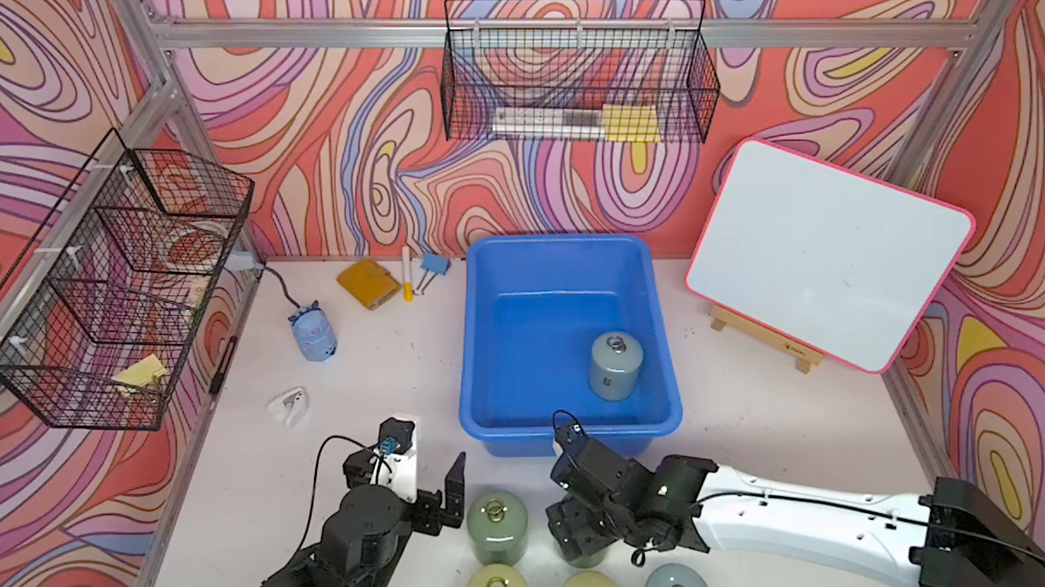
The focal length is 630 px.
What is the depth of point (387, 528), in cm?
56.9
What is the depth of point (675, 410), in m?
0.873
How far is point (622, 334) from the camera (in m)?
0.991
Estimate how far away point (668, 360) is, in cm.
93.3
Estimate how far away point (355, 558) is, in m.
0.566
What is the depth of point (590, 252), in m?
1.080
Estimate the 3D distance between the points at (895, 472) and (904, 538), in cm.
56.1
